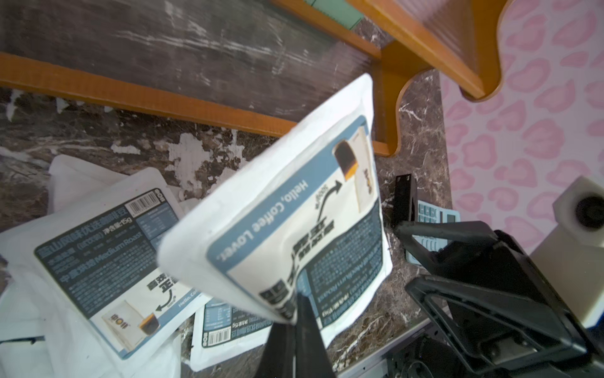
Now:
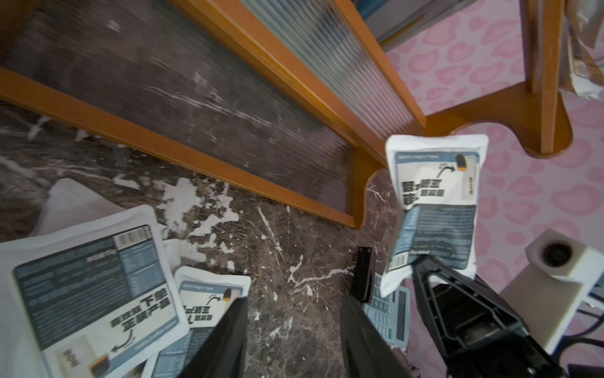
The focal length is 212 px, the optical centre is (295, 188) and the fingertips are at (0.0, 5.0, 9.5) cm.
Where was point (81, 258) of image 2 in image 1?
[98, 231]
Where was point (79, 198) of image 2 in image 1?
[82, 173]
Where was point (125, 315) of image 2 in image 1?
[159, 277]
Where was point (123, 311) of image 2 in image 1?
[157, 274]
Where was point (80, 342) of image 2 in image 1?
[123, 307]
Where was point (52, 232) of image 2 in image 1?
[60, 210]
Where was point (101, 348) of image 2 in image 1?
[145, 309]
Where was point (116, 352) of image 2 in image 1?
[161, 310]
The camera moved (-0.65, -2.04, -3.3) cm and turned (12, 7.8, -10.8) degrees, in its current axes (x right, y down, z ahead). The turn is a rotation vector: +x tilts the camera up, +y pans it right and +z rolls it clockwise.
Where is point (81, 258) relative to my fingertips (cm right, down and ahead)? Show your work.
Same point in image 1: (98, 231)
Lens distortion: small
Without the rotation = (98, 231) rotated by (-12, -7.8, 10.8) degrees = (12, 241)
Shift in x = 12 − 81 = -69 px
Pixels from centre = 12 − 295 = -283 px
Depth = (focal length × move right − pixels from centre × move ahead) / shift = (212 × (-0.65) − (-283) × (-3.3)) / (-69) = (-137.8 − 933.9) / (-69) = -1071.7 / (-69) = 15.5 cm
Right of the camera ≈ -15.7 cm
Down from the camera ≈ 4.8 cm
Offset = (right, down, depth) − fingertips = (-15.7, 4.8, 15.5) − (0.0, 5.0, 9.5) = (-15.7, -0.2, 6.0) cm
Between the fingers? no
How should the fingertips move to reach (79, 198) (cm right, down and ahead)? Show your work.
Same point in image 1: (82, 173)
Lens distortion: small
Without the rotation = (82, 173) rotated by (-12, -7.8, 10.8) degrees = (22, 170)
Shift in x = 22 − 79 = -57 px
Pixels from centre = 22 − 295 = -273 px
Depth = (focal length × move right − pixels from centre × move ahead) / shift = (212 × (-0.65) − (-273) × (-3.3)) / (-57) = (-137.8 − 900.9) / (-57) = -1038.7 / (-57) = 18.2 cm
Right of the camera = (x − centre x) × depth / focal length = (79 − 295) × 18.2 / 212 = -18.5 cm
Down from the camera = (y − centre y) × depth / focal length = (198 − 188) × 18.2 / 212 = 0.9 cm
Offset = (right, down, depth) − fingertips = (-18.5, 0.9, 18.2) − (0.0, 5.0, 9.5) = (-18.5, -4.1, 8.7) cm
Between the fingers? no
